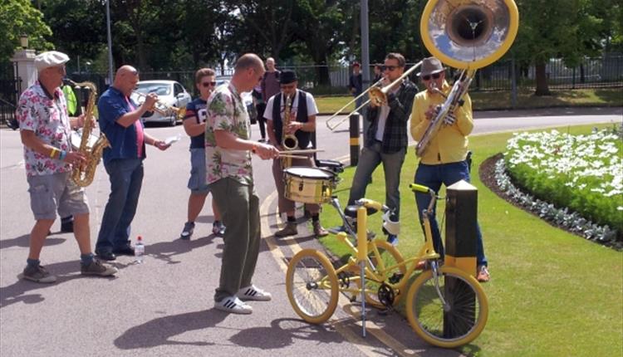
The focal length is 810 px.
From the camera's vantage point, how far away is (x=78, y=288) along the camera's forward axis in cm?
741

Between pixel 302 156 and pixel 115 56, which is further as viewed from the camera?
pixel 115 56

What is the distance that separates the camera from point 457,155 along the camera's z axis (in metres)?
7.18

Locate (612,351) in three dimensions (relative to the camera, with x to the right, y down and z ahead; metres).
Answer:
(2.12, 1.22, 5.73)

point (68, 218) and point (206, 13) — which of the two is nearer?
point (68, 218)

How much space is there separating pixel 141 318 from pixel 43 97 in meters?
2.24

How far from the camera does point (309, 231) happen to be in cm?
970

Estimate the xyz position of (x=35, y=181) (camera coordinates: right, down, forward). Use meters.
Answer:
(-2.49, 0.03, 7.34)

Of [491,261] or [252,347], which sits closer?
[252,347]

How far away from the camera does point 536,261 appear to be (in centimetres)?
799

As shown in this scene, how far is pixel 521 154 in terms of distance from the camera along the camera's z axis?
13.0 m

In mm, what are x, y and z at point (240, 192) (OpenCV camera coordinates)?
(-563, 109, 6461)

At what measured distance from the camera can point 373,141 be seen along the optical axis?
27.7 ft

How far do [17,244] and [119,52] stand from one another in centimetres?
5333

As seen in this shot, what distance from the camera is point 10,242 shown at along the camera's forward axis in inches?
366

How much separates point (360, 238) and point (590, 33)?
104 feet

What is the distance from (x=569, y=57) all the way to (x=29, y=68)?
21.8 m

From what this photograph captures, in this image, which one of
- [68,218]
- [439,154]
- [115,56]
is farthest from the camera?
[115,56]

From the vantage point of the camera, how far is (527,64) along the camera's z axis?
1428 inches

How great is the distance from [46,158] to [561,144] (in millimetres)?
9123

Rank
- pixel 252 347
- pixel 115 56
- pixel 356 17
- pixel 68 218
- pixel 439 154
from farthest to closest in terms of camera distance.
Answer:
pixel 115 56, pixel 356 17, pixel 68 218, pixel 439 154, pixel 252 347

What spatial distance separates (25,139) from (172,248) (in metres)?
2.38

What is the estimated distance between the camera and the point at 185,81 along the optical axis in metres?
43.2
